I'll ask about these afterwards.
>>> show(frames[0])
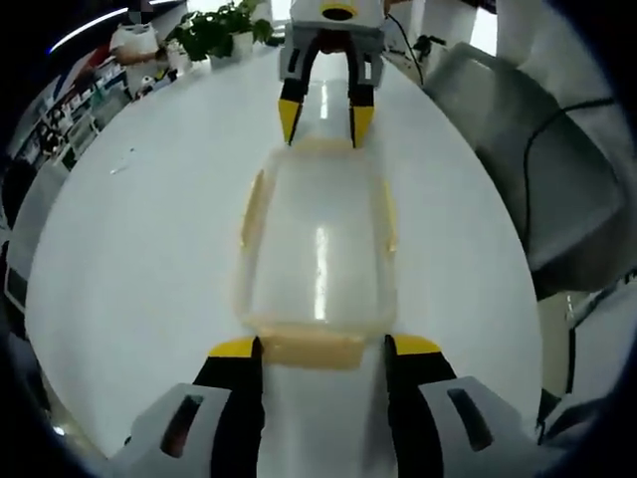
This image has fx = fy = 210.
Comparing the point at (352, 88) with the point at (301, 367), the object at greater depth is the point at (352, 88).
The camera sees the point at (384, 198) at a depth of 18.3 centimeters.
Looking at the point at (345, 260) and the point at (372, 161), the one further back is the point at (372, 161).
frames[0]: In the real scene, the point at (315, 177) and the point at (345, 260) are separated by 8.6 centimeters, point to point.
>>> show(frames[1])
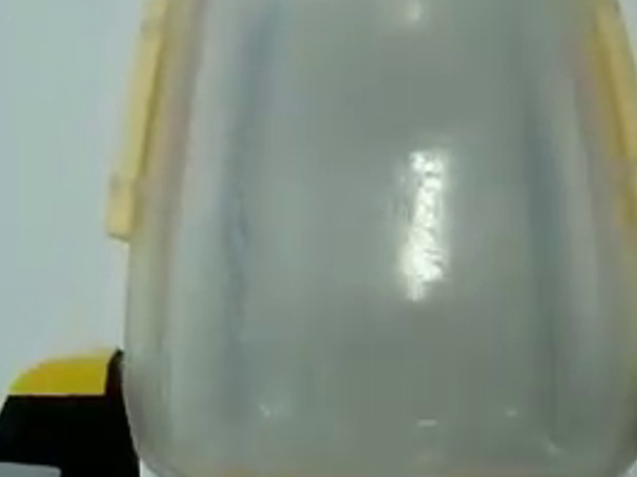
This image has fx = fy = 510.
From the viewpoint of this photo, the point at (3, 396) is 18.6 centimeters away.
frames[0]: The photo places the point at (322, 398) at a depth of 10.7 centimeters.
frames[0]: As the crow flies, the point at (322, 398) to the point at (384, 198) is 16.7 centimeters.
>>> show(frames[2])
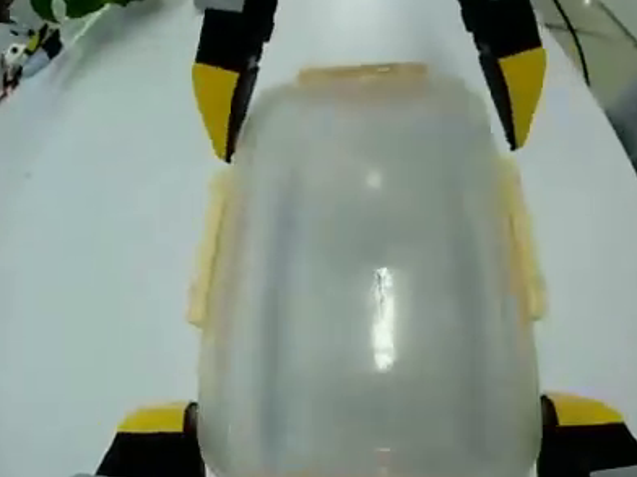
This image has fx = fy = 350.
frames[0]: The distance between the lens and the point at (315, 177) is 19.3 centimeters.
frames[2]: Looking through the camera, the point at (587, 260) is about 15.7 centimeters away.
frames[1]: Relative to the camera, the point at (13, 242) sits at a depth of 19.7 centimeters.
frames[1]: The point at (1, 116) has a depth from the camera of 21.1 centimeters.
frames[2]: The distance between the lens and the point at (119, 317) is 19.9 centimeters.
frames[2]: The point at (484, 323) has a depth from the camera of 14.5 centimeters.
